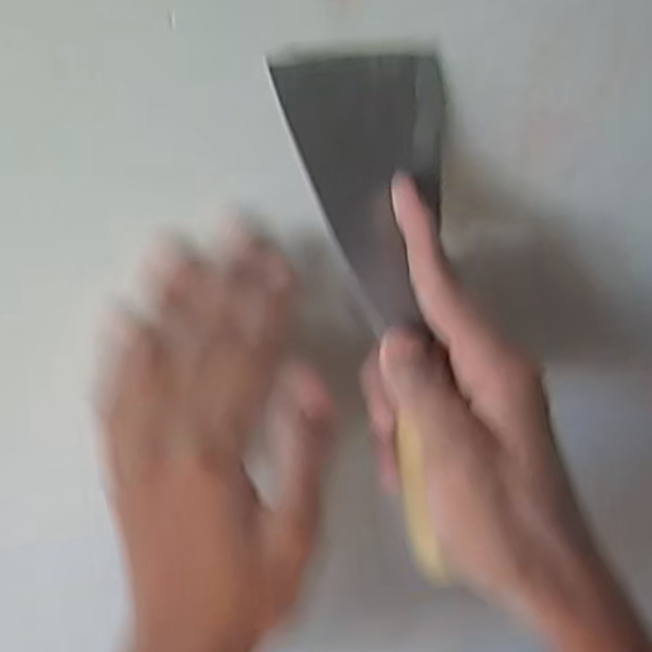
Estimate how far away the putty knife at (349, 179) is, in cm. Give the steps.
Edge pixels: (291, 56), (450, 582)
Actual span across the view ≈ 21.1 cm
Span in the image = √((450 - 291)² + (582 - 56)²) = 550 px
Focal length ≈ 810 px
Depth = focal length · actual span / span in the image = 810 · 21.1 / 550 = 31.1 cm
